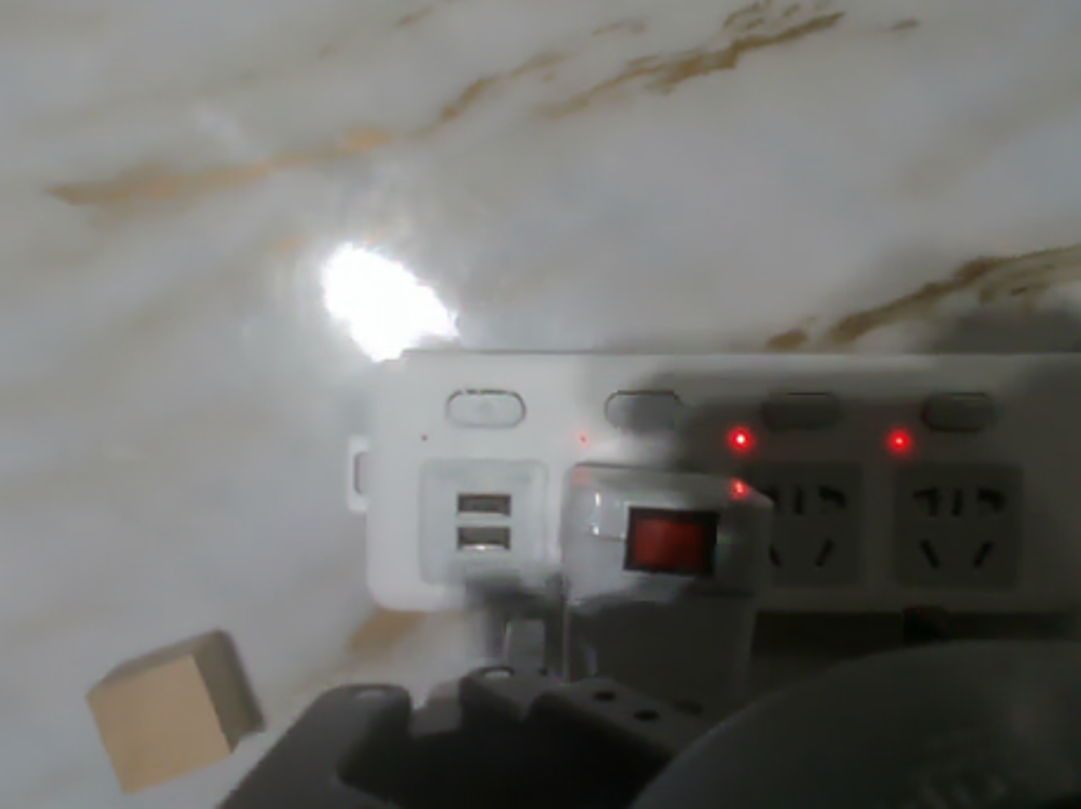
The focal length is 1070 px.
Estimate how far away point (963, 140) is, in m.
0.313
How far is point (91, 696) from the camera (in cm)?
28.1
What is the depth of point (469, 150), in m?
0.307
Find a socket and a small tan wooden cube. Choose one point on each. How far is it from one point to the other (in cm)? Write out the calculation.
Socket: at (956, 549), depth ≈ 28.5 cm
Small tan wooden cube: at (173, 701), depth ≈ 28.2 cm
Difference in the image plane ≈ 21.1 cm
Depth difference = 28.5 − 28.2 = 0.3 cm
Distance = √(difference in the image plane² + depth difference²) = √(21.1² + 0.3²) = 21.1 cm
